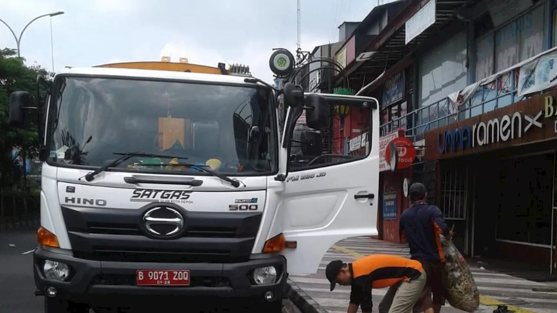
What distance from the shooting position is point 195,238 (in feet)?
18.4

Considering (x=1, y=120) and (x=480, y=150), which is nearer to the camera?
(x=480, y=150)

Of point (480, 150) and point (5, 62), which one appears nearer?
point (480, 150)

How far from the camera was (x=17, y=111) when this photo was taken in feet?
20.2

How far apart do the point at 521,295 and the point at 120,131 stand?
7.08m

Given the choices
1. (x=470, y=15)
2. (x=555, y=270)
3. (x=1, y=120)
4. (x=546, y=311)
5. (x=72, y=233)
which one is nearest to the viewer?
(x=72, y=233)

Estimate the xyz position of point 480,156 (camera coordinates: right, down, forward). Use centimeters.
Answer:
(499, -1, 1522)

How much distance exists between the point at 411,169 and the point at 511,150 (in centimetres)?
451

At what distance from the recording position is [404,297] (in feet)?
19.3

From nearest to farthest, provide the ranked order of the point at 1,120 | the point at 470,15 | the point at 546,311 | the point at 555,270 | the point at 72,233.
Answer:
the point at 72,233, the point at 546,311, the point at 555,270, the point at 470,15, the point at 1,120

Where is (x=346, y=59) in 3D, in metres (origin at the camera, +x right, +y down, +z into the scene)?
(3.53, -5.08, 32.12)

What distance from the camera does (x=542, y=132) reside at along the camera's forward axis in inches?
424

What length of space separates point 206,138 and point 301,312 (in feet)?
12.0

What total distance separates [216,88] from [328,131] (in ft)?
10.6

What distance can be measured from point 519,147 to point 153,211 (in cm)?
990

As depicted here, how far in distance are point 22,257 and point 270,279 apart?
1161 centimetres

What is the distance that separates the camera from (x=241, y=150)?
6.08 meters

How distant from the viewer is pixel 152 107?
6082mm

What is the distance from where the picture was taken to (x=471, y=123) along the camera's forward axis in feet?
45.5

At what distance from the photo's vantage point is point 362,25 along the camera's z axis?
111 ft

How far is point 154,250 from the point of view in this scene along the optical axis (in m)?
5.52

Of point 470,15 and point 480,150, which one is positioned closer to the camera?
point 480,150

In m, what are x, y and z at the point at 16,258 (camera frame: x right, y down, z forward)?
(-6.46, 2.51, 15.14)
